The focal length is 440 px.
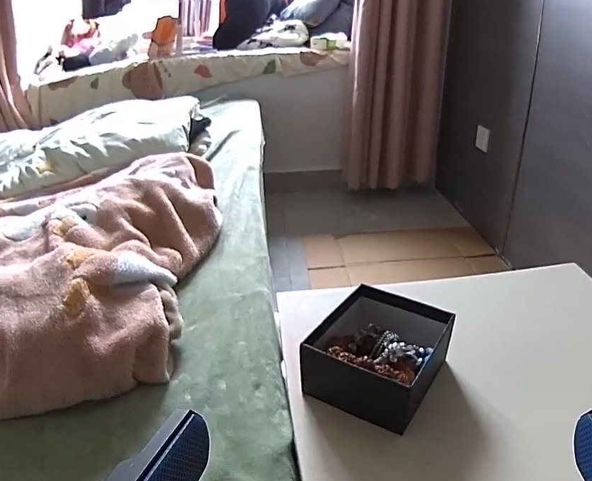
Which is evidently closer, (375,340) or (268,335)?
(375,340)

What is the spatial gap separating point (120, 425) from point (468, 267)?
1.29 metres

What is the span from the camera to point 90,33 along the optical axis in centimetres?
227.0

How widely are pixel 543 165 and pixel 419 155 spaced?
0.79 meters

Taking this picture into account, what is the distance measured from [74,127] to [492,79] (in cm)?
137.1

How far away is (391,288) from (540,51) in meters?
1.05

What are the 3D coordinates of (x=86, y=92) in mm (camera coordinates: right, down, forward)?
(-969, -667, 1745)

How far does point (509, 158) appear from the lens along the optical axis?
1.35 meters

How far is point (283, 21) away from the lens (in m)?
2.06

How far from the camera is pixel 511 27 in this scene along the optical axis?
1.24 meters

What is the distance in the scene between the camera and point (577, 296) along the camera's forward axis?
0.49m

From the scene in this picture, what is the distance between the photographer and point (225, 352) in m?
0.45

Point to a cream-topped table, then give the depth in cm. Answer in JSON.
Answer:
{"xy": [514, 400], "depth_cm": 35.6}

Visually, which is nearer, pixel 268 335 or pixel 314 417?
pixel 314 417

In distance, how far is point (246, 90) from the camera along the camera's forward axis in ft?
6.00

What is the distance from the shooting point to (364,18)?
5.167 ft

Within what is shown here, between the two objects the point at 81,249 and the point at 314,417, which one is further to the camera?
the point at 81,249

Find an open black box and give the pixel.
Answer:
(377,356)

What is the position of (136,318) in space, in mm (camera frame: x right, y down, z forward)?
(-163, 73, 416)

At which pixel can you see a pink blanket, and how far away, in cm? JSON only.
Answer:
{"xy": [15, 287], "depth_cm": 41.7}

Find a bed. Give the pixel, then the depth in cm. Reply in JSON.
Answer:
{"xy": [236, 358], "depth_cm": 43.6}
